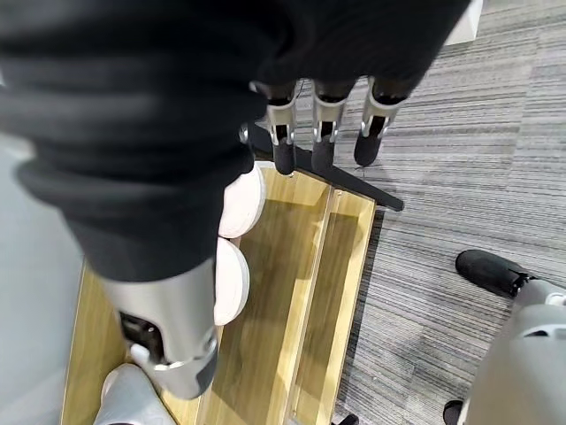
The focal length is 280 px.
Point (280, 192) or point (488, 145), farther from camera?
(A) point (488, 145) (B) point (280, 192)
(A) point (488, 145)
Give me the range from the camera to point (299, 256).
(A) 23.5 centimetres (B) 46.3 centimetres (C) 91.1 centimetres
(B) 46.3 centimetres
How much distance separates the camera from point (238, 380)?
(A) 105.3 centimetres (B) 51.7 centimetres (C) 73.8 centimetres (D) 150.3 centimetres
(B) 51.7 centimetres
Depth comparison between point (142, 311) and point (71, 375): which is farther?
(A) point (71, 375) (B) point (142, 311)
(A) point (71, 375)
